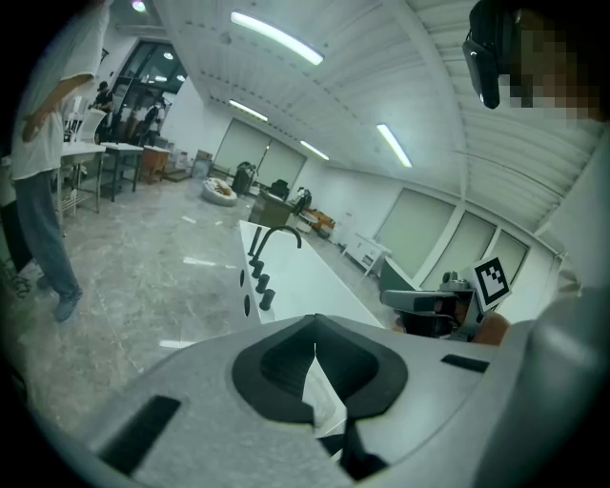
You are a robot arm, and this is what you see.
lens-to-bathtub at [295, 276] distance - 1.48 metres.
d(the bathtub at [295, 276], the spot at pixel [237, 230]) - 0.73 metres.
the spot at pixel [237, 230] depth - 1.22 metres.
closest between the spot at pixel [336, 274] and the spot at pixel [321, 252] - The spot at pixel [336, 274].
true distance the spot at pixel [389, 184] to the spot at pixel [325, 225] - 2.41 metres.
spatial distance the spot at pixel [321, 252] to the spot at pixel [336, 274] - 0.84 metres.
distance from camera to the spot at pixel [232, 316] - 0.91 metres.
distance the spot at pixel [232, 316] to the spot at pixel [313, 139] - 5.50 metres.
